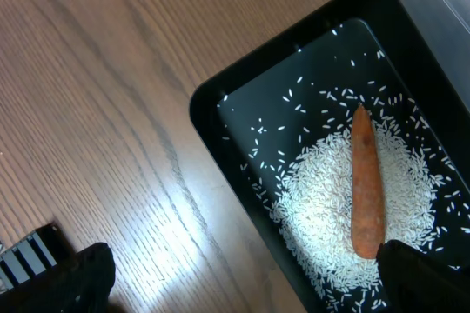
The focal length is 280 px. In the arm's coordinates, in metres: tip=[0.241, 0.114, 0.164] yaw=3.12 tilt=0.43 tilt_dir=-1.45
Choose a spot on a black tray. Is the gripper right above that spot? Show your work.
Black tray: pixel (382, 14)
Spot straight below the gripper: (254, 187)
Offset right in the picture ~ 0.105 m
Offset up in the picture ~ 0.149 m
Picture right, in the arm's axes = (cos(yaw), sin(yaw)) = (cos(3.12), sin(3.12)) = (-1.000, 0.022)
Picture up, in the arm's axes = (-sin(yaw), cos(yaw)) = (-0.022, -1.000)
Move = offset right * picture right + offset up * picture up = 0.105 * (-1.000, 0.022) + 0.149 * (-0.022, -1.000) = (-0.108, -0.147) m
Goal = tip + move = (0.241, 0.114) + (-0.108, -0.147) = (0.133, -0.033) m
Length of the move = sqrt((-0.108)**2 + (-0.147)**2) = 0.182 m
Lined up (within 0.02 m)? 0.182 >= 0.02, so no
